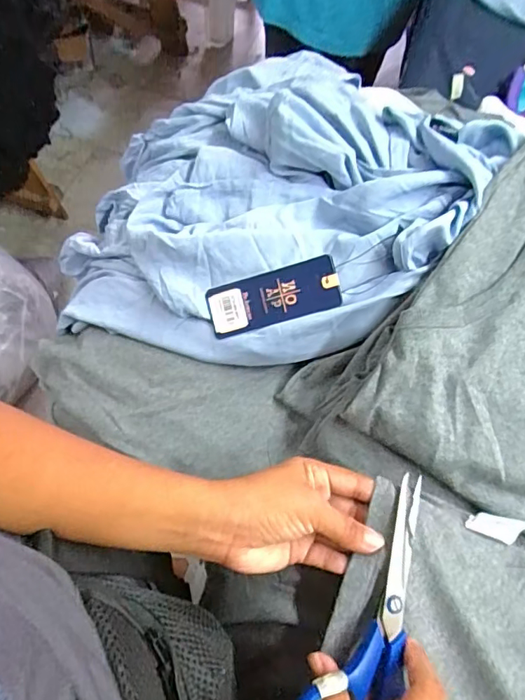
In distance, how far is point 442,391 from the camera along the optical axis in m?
0.363

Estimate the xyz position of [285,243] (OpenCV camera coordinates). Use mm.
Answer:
(21, -96, 456)

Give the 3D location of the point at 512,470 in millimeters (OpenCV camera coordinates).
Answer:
(174, 84, 359)

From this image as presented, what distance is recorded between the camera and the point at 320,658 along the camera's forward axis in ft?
1.053

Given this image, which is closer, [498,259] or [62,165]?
[498,259]

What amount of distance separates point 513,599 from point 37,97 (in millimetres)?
1385

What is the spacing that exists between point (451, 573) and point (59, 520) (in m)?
0.257

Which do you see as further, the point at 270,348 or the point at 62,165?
the point at 62,165

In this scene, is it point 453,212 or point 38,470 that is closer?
point 38,470

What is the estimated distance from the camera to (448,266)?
0.390 meters

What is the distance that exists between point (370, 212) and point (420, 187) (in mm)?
44

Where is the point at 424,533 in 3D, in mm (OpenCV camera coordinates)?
(108, 123, 342)

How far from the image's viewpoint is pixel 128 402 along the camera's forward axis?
492mm

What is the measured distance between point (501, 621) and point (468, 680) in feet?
0.141

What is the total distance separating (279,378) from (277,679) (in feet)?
0.788

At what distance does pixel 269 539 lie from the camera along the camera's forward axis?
0.319 metres

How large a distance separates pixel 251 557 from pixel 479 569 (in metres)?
0.158

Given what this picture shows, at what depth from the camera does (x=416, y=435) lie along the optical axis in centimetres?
36.0

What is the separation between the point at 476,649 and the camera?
32.9 cm

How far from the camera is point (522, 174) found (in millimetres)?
414

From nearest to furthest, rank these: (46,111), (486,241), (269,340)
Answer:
(486,241) → (269,340) → (46,111)

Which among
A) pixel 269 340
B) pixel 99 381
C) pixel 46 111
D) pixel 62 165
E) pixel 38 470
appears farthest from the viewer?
pixel 62 165

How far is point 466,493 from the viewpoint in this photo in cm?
36.7
